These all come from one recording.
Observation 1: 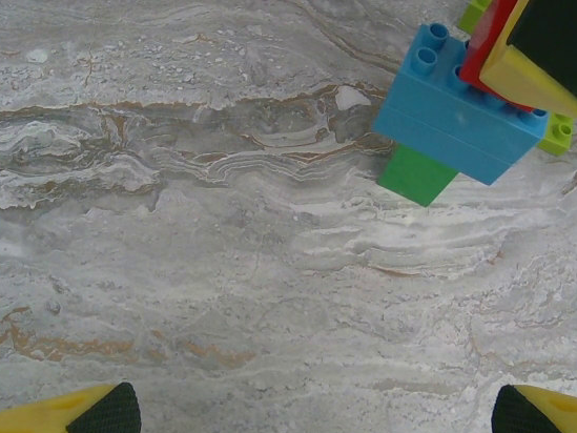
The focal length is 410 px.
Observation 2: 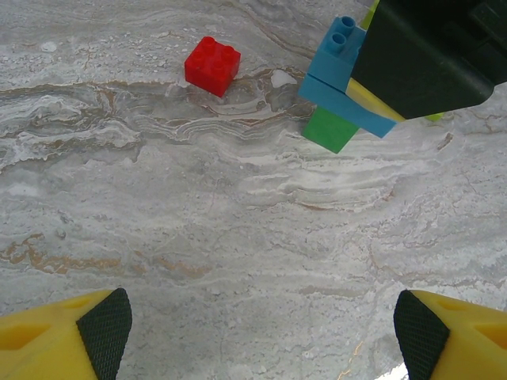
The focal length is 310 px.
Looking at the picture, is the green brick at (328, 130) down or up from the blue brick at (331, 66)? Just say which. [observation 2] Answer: down
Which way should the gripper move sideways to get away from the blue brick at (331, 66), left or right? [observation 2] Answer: left
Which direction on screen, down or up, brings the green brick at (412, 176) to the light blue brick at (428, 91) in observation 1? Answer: up
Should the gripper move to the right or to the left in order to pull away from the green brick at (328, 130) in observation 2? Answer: left
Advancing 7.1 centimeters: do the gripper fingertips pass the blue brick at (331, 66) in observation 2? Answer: no
